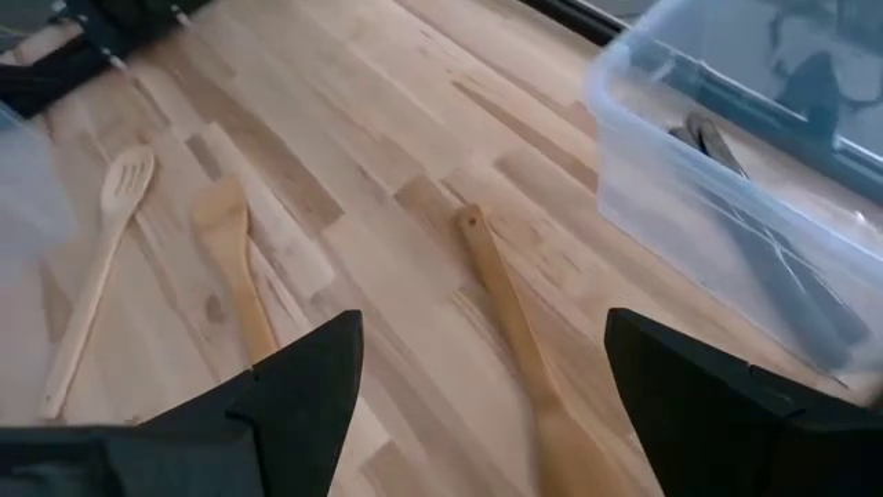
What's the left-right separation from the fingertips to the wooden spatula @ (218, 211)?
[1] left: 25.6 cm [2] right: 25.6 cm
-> 1
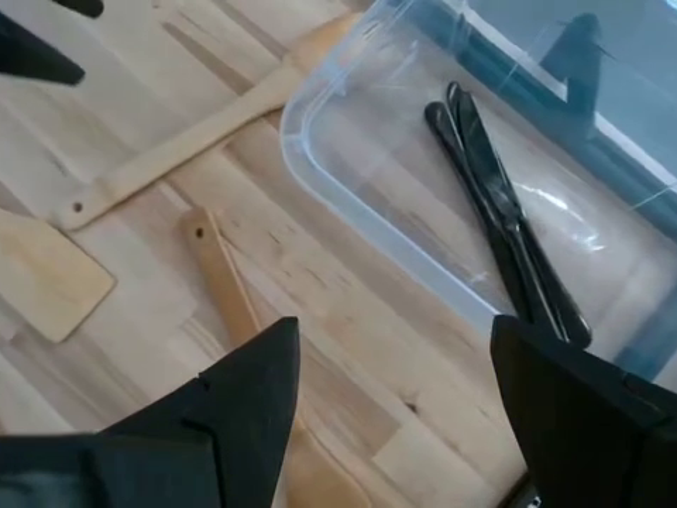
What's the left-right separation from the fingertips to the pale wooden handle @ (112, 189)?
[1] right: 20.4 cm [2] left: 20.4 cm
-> 2
